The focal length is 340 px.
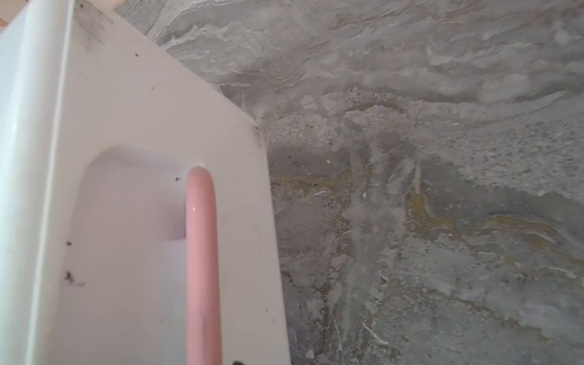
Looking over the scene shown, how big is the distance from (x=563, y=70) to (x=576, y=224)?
0.278 feet

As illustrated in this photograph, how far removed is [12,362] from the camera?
0.07 metres

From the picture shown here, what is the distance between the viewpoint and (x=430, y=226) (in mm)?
247

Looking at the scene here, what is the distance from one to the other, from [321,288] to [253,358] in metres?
0.13

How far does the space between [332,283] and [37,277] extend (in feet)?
0.69

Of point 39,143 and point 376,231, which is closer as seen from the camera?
point 39,143

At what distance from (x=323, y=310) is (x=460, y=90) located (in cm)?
16.7

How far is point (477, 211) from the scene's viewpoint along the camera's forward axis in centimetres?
24.2

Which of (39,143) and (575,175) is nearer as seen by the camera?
(39,143)

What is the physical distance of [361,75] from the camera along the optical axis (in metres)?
0.29

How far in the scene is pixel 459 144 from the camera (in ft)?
0.84

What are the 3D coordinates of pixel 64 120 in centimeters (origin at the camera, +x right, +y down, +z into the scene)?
(-6.4, -1.7, 8.4)

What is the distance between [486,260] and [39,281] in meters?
0.23

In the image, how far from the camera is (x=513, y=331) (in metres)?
0.22

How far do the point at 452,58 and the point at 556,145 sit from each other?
0.260ft

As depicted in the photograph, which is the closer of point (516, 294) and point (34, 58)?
point (34, 58)

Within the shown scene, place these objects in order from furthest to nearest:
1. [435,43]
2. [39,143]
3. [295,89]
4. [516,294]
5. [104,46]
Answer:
[295,89] > [435,43] > [516,294] > [104,46] > [39,143]

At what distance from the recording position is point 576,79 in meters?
0.24

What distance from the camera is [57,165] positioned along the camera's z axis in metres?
0.08

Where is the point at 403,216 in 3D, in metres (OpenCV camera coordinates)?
(0.070, 0.021, 0.254)

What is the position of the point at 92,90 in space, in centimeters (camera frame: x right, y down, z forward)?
(-6.2, -2.7, 9.5)

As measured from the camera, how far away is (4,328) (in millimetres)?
65

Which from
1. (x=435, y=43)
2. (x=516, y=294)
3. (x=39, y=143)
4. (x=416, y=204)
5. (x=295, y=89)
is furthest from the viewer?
(x=295, y=89)
